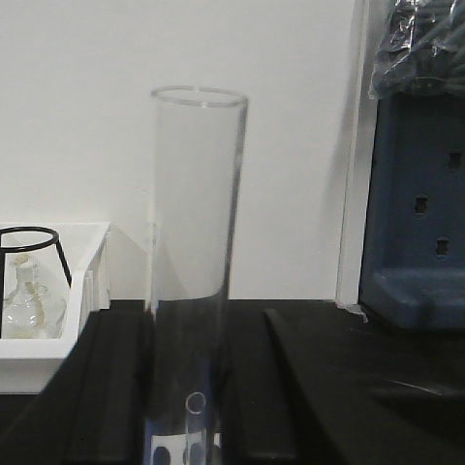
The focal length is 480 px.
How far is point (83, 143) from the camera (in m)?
0.613
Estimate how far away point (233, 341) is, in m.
0.098
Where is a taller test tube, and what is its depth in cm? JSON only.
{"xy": [201, 120], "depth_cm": 9.5}
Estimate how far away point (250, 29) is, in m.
0.581
